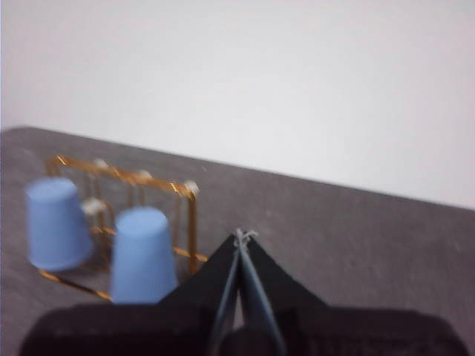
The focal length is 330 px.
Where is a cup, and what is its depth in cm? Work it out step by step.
Pixel: (144, 274)
Endpoints: (113, 255), (172, 255)
Span in pixels = 172 - 113 = 59 px
Real span ≈ 6.8 cm
Depth = focal length · real span / span in pixels = 330 · 6.8 / 59 = 38.0 cm
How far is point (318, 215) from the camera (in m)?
0.686
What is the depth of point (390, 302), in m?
0.493
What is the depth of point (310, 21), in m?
0.684
